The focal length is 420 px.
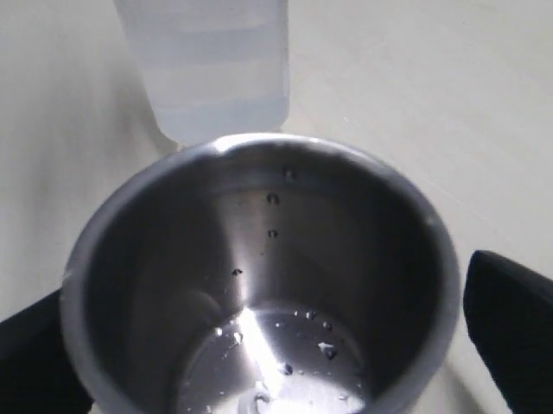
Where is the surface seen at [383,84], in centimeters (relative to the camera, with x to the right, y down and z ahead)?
(7.5, -7.3, 29.6)

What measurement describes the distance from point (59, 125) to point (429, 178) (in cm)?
22.0

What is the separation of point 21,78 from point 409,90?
27.2 centimetres

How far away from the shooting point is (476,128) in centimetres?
25.8

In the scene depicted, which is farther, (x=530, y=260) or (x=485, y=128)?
(x=485, y=128)

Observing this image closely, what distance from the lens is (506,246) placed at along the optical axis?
192mm

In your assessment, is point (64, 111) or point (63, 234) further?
point (64, 111)

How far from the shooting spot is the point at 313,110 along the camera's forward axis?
0.274 m

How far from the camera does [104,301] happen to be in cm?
8.2

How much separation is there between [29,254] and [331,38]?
27.0 centimetres

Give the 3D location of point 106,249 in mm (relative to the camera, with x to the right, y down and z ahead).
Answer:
(-33, 12, 84)

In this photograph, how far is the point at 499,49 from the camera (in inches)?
13.11

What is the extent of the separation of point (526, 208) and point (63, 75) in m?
0.307

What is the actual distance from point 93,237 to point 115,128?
0.642ft

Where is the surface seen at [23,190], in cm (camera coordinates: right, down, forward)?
(-13.0, 0.0, 22.3)

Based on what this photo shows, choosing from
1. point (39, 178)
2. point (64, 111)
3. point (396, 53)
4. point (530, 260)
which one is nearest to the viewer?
point (530, 260)

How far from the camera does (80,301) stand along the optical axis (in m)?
0.074

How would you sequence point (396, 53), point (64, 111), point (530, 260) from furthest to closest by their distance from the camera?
point (396, 53) → point (64, 111) → point (530, 260)

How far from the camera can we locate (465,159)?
0.236 metres

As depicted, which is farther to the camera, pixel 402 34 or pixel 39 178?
pixel 402 34

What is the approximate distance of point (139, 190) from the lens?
3.55 inches

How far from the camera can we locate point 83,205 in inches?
8.41

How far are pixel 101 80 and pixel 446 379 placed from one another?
0.279 m
